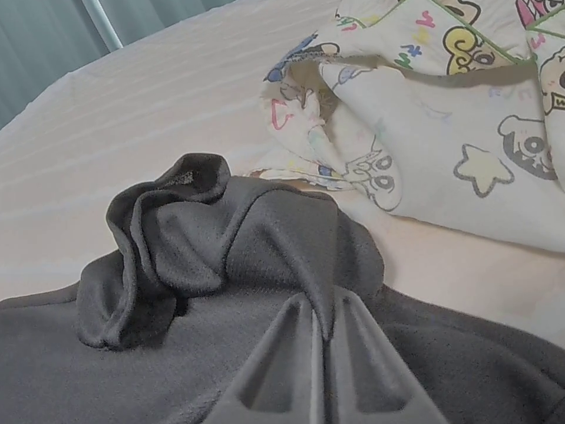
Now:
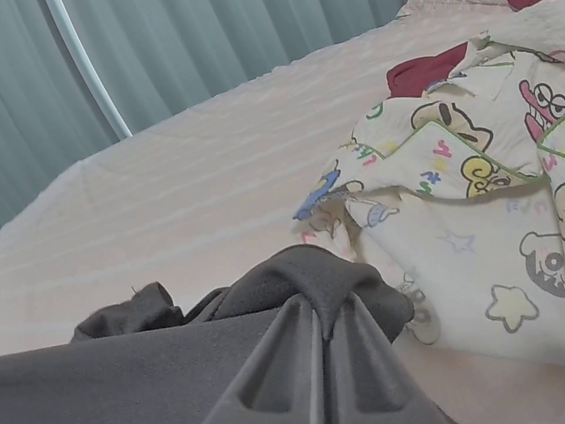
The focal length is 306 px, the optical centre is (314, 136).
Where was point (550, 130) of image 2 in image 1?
[542, 21]
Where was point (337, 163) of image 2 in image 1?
[316, 32]
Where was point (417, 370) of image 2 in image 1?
[375, 241]
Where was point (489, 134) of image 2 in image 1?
[476, 9]
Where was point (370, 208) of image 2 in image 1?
[343, 68]
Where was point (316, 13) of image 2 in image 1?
out of view
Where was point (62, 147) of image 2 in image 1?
[53, 61]
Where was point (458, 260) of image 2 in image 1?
[430, 120]
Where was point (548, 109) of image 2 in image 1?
[542, 3]
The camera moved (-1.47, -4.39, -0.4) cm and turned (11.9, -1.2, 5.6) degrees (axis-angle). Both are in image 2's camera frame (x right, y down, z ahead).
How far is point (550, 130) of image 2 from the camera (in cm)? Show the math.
Match in image 1: (542, 21)
Lens distortion: too large to triangulate
Depth by eye ≈ 15.0 cm
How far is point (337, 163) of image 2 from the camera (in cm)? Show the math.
Match in image 1: (316, 32)
Lens distortion: small
Without the rotation = (316, 32) rotated by (-11.9, 1.2, -5.6) degrees = (316, 99)
Disparity in y = 99 - 163 = -64 px
Pixels from centre = 99 - 136 = -37 px
Depth = (focal length · move down - pixels from centre · move ahead) / disparity = (306 · (-4.39) - (-37) · (-0.4)) / (-64) = (-1343.34 - 14.8) / (-64) = -1358.14 / (-64) = 21.2 cm
